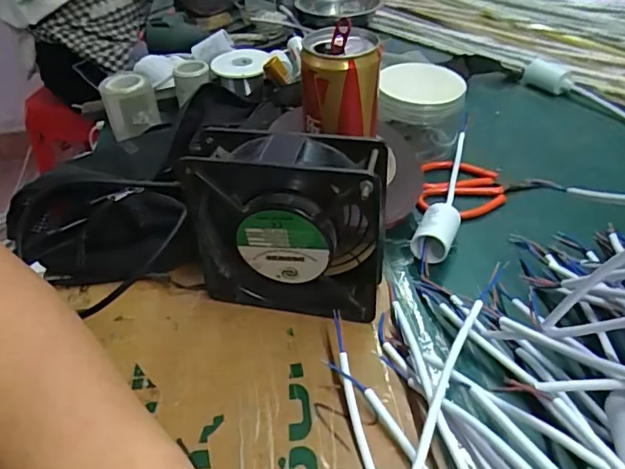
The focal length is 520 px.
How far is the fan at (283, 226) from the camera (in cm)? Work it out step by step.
Edges: (177, 170), (387, 168)
Actual span ≈ 13.8 cm
Span in the image = √((387 − 177)² + (170 − 168)²) = 210 px
Depth = focal length × actual span ÷ span in the image = 520 × 13.8 ÷ 210 = 34.2 cm
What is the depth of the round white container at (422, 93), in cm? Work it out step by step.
Edges: (378, 92), (466, 92)
Actual span ≈ 8.2 cm
Span in the image = 466 − 378 = 88 px
Depth = focal length × actual span ÷ span in the image = 520 × 8.2 ÷ 88 = 48.5 cm
